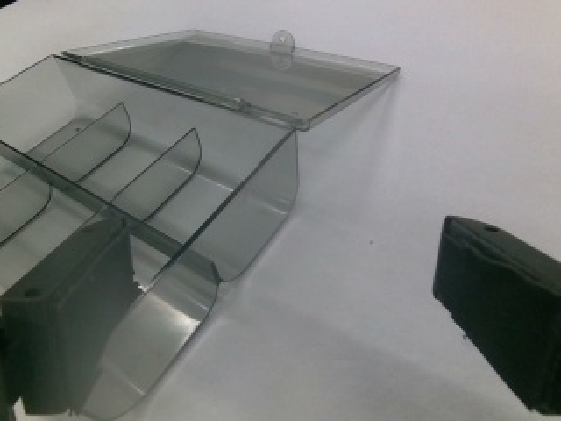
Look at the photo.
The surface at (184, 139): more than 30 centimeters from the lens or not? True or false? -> False.
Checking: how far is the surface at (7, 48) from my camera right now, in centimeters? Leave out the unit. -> 35.4
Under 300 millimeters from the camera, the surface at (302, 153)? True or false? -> True.
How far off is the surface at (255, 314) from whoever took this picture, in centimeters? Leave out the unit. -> 15.0
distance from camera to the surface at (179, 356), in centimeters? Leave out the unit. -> 14.1
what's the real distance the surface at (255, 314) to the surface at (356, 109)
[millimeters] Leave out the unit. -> 141
